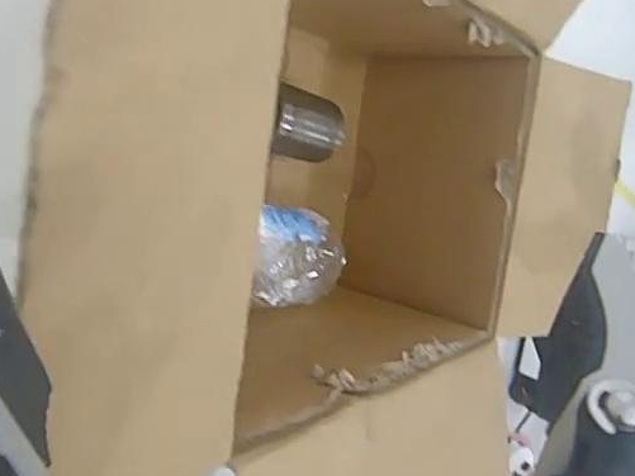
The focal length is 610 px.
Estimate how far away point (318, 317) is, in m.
0.482
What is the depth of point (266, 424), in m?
0.294
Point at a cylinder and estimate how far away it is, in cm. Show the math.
Pixel: (311, 124)
Edge pixels: (302, 162), (315, 96)
Span in pixels = sqrt((315 - 302)^2 + (162 - 96)^2) = 67 px
True span ≈ 4.9 cm
Depth = focal length * true span / span in pixels = 610 * 4.9 / 67 = 44.6 cm
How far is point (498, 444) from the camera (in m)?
0.466
